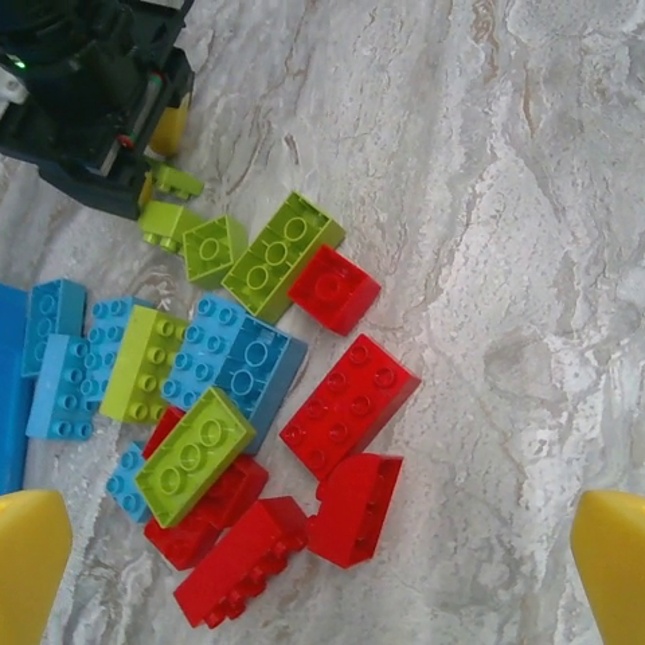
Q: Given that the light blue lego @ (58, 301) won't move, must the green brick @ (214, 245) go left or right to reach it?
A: left
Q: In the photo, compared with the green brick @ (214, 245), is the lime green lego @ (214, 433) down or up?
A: down
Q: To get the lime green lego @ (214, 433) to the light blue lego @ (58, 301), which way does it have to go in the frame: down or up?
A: up
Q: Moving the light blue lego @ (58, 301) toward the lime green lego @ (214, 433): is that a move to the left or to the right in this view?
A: right
